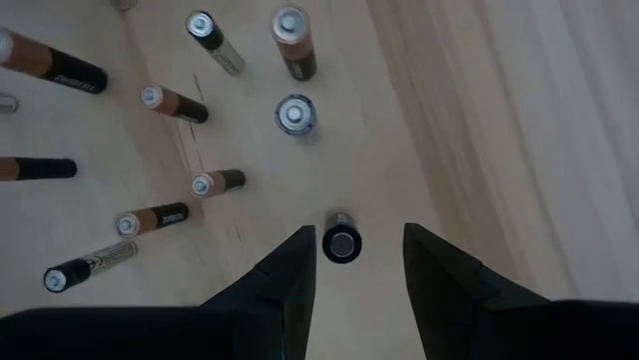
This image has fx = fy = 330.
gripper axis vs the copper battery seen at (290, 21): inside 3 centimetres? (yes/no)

no

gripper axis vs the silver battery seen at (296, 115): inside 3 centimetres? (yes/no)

no

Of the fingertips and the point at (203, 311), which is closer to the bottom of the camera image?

The point at (203, 311) is closer to the bottom edge than the fingertips.

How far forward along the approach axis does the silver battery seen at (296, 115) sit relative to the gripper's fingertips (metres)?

0.015 metres more.

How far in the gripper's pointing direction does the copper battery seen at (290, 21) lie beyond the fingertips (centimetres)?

2.5 centimetres in the pointing direction.

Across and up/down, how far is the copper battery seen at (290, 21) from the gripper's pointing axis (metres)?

It's 0.021 metres left and 0.068 metres up in the gripper's frame.

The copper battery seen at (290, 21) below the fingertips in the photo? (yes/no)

No.

